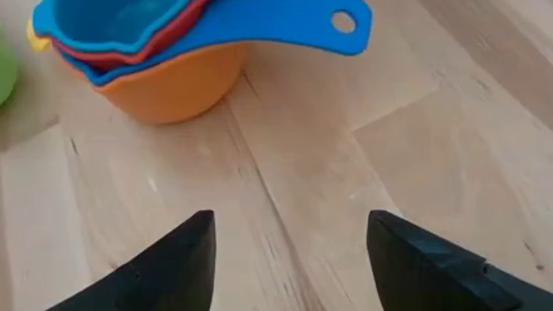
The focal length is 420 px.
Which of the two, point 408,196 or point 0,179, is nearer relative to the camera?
point 408,196

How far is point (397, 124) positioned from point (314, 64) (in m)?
0.05

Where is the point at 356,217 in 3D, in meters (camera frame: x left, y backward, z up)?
(-0.035, -0.186, -0.027)

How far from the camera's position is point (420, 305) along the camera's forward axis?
8.1 cm

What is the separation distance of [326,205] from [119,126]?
4.85 inches

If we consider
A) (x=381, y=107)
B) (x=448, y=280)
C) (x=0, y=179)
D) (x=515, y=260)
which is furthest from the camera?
(x=0, y=179)

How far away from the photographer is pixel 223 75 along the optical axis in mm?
203

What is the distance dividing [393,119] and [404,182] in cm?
3.2

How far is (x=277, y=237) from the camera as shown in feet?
0.62

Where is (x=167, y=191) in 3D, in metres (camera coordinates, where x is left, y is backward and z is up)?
(0.054, -0.208, -0.018)

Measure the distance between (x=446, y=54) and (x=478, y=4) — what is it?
0.03 meters

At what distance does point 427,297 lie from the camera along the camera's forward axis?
7.9 centimetres

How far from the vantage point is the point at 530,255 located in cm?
16.8

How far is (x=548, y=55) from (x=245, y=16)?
0.14 meters

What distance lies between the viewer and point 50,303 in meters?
0.20

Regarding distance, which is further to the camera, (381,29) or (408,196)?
(381,29)

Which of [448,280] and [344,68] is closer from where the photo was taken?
[448,280]

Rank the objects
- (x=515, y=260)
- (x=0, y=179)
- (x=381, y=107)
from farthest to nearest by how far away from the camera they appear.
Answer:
(x=0, y=179) > (x=381, y=107) > (x=515, y=260)

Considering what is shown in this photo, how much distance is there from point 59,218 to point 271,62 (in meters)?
0.14

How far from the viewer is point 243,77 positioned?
0.23 m

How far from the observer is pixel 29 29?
0.866ft

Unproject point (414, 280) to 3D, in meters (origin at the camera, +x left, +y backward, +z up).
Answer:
(-0.027, -0.084, -0.024)

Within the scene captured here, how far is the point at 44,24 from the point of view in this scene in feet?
0.58
